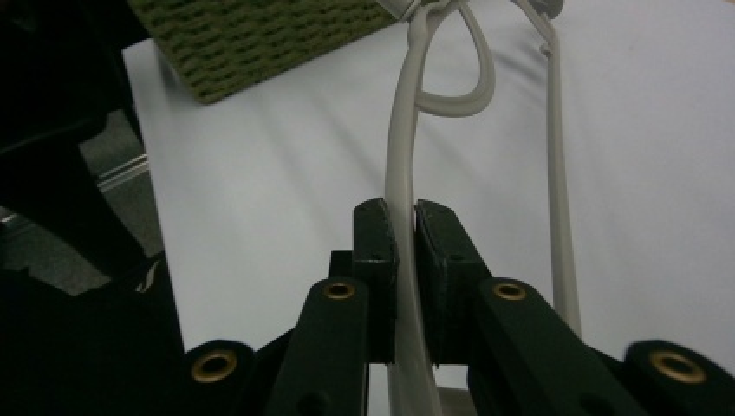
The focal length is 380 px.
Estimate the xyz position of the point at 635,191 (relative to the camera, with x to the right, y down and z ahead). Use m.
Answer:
(0.169, -0.010, 0.235)

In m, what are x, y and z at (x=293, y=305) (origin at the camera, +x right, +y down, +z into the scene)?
(-0.045, 0.061, 0.232)

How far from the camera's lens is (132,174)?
1.309 m

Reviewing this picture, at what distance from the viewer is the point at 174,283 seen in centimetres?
25.6

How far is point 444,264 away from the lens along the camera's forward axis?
0.077 metres

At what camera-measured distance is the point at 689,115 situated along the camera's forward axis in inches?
10.23

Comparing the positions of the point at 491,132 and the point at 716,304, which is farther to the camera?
the point at 491,132

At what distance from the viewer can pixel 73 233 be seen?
1.517ft

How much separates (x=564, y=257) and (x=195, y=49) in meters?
0.329

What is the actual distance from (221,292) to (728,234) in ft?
0.997

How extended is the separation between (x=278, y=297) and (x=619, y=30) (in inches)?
13.93

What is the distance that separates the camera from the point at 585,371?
0.170 feet

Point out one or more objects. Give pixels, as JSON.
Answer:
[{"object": "grey hanger", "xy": [399, 137]}]

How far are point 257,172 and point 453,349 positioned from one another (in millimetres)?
253

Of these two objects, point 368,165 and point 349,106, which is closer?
point 368,165

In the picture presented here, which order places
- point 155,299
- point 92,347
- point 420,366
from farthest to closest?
point 155,299, point 92,347, point 420,366

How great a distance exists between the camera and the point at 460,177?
26.5 centimetres

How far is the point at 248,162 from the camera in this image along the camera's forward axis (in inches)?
12.23
